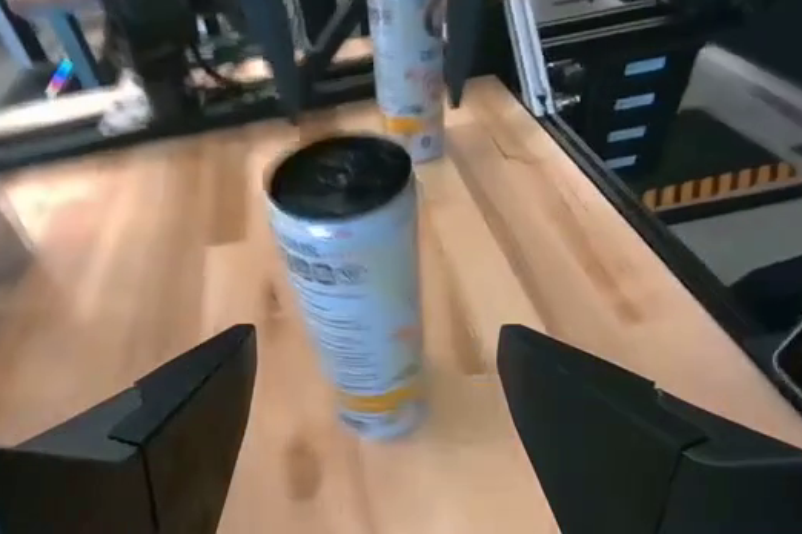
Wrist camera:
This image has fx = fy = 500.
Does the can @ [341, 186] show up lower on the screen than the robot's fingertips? No.
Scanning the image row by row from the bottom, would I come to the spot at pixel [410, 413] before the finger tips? Yes.
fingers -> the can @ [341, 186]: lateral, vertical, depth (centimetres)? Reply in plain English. For the tool tip to get to the can @ [341, 186], move it 1.0 cm to the left, 2.1 cm up and 7.4 cm forward.
